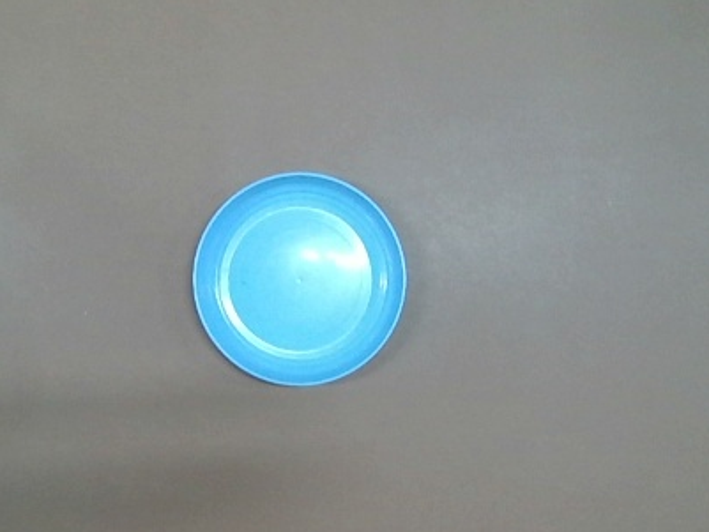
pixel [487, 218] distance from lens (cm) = 66.5
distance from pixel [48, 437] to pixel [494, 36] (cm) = 57.7
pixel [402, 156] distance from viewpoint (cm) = 66.4
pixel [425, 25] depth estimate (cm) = 67.1
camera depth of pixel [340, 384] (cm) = 65.4
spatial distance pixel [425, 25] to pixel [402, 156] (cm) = 12.5
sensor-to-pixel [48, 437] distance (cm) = 64.1
